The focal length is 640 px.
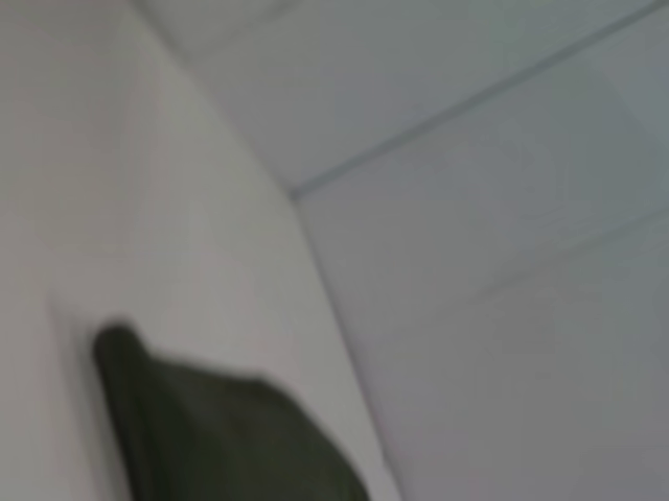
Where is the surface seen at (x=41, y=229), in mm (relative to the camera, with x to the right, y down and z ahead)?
(-169, -15, 379)

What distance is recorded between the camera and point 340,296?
111.3 cm

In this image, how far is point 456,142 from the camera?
1.167 m

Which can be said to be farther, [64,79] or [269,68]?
[269,68]

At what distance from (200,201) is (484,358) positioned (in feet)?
1.641

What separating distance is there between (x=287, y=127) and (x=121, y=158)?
59.1 cm

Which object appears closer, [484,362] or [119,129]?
[119,129]

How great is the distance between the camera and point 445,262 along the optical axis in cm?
105.9

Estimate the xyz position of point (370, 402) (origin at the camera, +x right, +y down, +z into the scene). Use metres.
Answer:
(0.067, 0.230, 0.993)

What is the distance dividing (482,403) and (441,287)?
203mm

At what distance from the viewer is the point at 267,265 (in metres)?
0.830

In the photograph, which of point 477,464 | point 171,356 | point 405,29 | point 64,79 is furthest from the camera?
point 405,29

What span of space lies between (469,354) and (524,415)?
12.1 cm

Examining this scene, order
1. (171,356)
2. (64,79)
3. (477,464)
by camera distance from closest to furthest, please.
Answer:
(171,356) → (64,79) → (477,464)

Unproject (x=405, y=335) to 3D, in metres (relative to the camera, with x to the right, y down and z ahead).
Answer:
(0.125, 0.131, 1.026)

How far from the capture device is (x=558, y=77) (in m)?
1.135

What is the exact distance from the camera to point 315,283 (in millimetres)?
1071

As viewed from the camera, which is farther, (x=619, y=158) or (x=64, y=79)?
(x=619, y=158)

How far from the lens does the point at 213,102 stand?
3.340ft

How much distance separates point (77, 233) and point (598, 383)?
72.2 centimetres

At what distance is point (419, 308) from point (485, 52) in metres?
0.464

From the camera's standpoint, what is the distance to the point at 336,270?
44.95 inches

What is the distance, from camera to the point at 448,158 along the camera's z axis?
1.157m
